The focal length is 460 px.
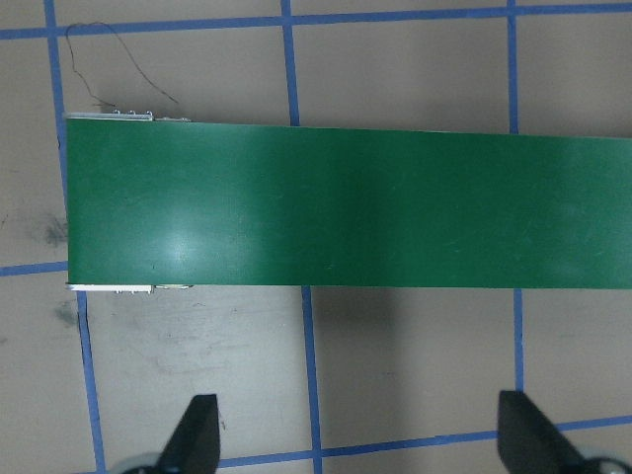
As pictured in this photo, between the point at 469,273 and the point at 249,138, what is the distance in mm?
250

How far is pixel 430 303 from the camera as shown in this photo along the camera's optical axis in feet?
1.719

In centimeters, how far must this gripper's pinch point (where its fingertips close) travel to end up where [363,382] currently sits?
38.3

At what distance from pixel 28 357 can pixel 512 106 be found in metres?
0.603

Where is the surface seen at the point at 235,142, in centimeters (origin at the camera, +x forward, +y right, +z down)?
(42.5, -7.9, -8.7)

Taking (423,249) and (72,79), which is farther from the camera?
(72,79)

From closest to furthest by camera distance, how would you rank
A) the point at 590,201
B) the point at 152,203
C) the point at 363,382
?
the point at 152,203 → the point at 590,201 → the point at 363,382

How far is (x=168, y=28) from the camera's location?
0.480 meters

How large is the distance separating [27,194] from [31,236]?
0.045 m

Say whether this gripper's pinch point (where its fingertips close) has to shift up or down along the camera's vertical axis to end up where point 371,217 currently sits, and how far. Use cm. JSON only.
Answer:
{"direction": "up", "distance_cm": 7.6}

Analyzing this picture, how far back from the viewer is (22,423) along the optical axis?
1.646 feet

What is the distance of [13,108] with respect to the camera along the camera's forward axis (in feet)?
1.558

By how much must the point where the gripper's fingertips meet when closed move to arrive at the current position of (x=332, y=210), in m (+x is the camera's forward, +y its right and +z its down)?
(0.275, 0.000, -0.083)

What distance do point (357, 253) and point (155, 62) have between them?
0.961 feet

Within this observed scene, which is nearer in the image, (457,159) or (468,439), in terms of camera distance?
(457,159)

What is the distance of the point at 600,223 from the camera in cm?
45.9

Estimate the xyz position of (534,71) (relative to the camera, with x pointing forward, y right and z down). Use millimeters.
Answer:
(512, 241, -185)

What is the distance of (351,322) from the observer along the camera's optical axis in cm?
51.9

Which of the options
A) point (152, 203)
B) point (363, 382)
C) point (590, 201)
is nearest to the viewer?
point (152, 203)

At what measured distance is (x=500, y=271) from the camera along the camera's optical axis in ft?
1.486

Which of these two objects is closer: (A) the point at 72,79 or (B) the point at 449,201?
(B) the point at 449,201

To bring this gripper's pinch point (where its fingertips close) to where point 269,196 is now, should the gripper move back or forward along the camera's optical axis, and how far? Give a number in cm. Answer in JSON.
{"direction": "forward", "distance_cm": 27.0}

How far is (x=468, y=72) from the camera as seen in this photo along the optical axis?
506 mm

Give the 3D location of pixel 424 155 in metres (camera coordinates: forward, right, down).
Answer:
(0.439, 0.100, -0.078)

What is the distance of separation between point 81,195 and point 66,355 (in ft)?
0.643

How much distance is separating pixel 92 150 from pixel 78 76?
11.8cm

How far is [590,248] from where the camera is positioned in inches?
18.10
